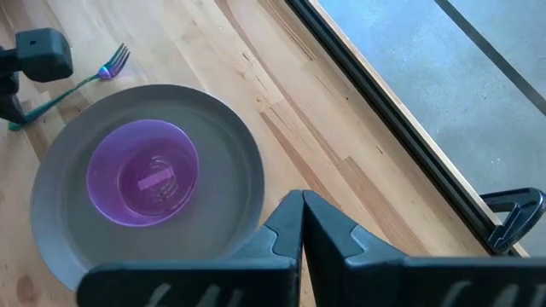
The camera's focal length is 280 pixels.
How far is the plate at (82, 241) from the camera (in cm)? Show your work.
Actual size: about 26.8 cm
Edges: (31, 204), (259, 154)
Apparent size = sqrt((259 - 31)^2 + (204 - 154)^2) = 233 px
Distance from the camera = focal length * actual size / apparent size = 280 * 26.8 / 233 = 32.2 cm
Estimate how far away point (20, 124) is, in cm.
34.8
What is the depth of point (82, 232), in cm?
32.1
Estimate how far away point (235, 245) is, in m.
0.332
